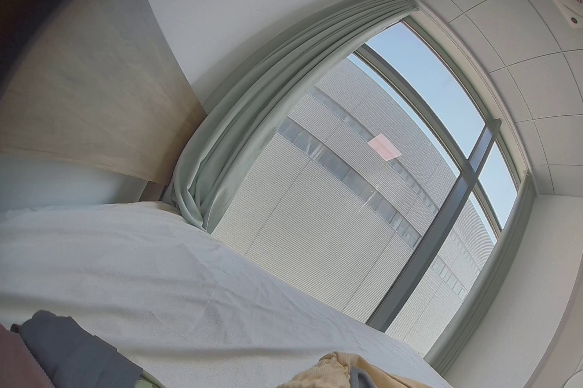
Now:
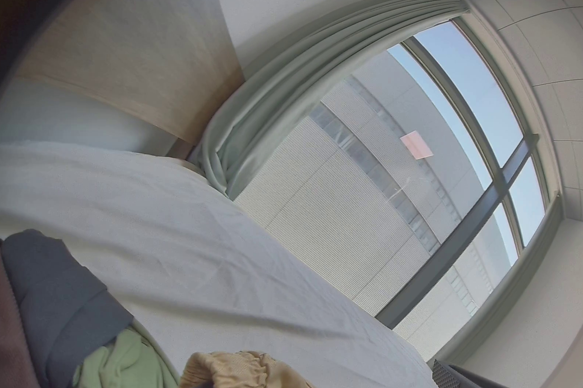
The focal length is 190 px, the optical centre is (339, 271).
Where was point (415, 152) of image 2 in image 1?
[385, 154]
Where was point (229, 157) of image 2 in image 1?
[201, 192]
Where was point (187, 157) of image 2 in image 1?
[160, 197]
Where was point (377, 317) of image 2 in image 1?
[369, 322]
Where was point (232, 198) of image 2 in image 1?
[210, 231]
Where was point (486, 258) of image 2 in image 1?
[470, 244]
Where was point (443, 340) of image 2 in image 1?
[441, 331]
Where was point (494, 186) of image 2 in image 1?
[463, 177]
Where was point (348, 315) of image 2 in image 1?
[338, 325]
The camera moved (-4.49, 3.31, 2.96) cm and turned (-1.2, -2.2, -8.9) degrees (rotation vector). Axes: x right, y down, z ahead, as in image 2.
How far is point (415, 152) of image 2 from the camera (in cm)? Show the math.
Match in image 1: (385, 154)
Lens distortion: too large to triangulate
Estimated depth: about 108.5 cm
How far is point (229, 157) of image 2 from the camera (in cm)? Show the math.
Match in image 1: (201, 192)
Lens distortion: too large to triangulate
Estimated depth: about 70.1 cm
